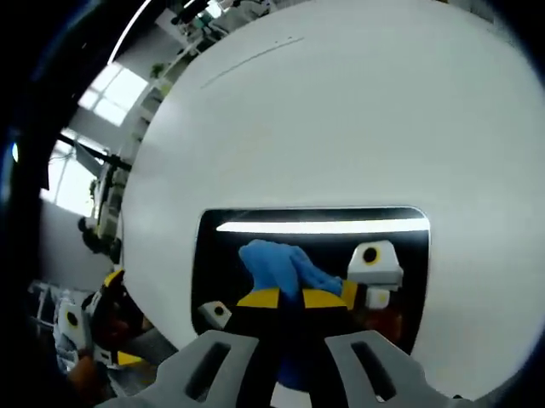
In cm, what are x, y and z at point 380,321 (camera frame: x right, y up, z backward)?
(6.2, -7.2, -8.4)

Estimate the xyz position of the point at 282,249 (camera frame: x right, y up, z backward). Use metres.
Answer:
(0.000, -0.028, -0.117)

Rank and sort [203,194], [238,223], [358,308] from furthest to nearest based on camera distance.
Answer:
[203,194] > [238,223] > [358,308]

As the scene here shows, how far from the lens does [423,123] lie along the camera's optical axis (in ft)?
0.374

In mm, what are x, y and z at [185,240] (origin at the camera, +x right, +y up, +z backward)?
(-133, -46, -218)

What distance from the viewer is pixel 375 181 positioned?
0.128m

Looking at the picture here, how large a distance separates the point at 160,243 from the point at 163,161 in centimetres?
19.7

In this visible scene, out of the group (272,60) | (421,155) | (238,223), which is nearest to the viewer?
(421,155)

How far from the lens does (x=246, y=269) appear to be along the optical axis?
0.157 m

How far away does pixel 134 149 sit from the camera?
309.9 centimetres

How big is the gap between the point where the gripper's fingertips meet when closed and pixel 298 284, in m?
0.025

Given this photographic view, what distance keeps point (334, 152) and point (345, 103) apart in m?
0.064

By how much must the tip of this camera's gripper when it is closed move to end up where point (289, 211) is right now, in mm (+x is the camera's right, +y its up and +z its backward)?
(-5, 53, -23)

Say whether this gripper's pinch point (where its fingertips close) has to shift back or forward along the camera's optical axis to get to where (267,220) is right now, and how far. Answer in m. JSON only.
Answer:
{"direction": "forward", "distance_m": 0.031}

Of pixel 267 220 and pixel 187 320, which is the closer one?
pixel 267 220

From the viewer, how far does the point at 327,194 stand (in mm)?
144

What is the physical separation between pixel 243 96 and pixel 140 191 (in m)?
0.386

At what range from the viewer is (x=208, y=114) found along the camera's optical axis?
0.947 feet

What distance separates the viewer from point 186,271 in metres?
0.203

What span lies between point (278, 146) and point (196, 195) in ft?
0.438

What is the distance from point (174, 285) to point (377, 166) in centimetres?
29.0

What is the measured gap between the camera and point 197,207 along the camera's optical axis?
0.221m

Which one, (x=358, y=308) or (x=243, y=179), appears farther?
(x=243, y=179)

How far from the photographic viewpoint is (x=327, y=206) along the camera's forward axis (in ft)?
0.462

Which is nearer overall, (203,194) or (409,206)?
(409,206)

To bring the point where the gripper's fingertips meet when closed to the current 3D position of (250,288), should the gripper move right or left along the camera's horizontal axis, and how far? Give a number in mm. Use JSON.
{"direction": "left", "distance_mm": 40}

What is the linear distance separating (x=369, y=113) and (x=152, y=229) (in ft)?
1.296
